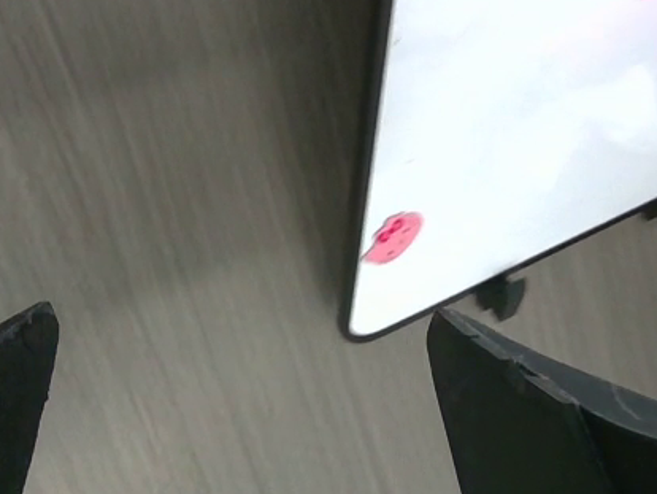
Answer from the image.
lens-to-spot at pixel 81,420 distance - 28 centimeters
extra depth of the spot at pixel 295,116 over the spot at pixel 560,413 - 23 centimeters
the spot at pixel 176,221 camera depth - 29 centimeters
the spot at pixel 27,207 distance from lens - 26 centimeters
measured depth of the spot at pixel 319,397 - 34 centimeters
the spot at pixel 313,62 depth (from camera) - 32 centimeters
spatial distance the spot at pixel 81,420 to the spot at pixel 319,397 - 12 centimeters
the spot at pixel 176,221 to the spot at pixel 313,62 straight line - 11 centimeters
